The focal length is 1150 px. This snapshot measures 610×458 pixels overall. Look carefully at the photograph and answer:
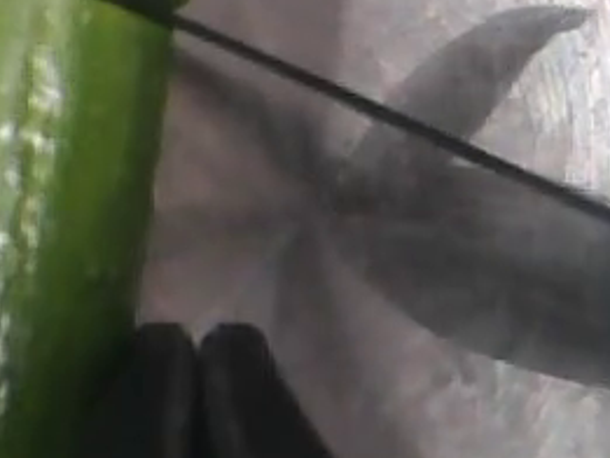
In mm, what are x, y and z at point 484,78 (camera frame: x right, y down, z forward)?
(24, -20, 156)

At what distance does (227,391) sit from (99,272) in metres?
0.018

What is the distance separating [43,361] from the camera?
10.5 cm

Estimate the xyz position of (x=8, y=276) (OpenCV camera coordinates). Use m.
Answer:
(-0.027, 0.004, 0.104)

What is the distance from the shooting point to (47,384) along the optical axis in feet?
0.347

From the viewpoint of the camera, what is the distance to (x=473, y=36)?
0.154m

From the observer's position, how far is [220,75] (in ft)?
0.443

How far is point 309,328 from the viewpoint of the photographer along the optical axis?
0.489 feet

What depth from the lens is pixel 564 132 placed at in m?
0.166

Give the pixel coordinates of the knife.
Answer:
[442, 141]

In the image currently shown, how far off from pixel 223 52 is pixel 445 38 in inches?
1.27

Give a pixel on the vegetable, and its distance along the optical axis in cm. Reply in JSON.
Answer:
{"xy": [36, 225], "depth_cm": 10.4}

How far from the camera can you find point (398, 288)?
0.511 ft

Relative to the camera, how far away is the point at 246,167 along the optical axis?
14.0 centimetres

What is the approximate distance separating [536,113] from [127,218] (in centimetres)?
7.2

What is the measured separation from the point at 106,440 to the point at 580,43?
100mm
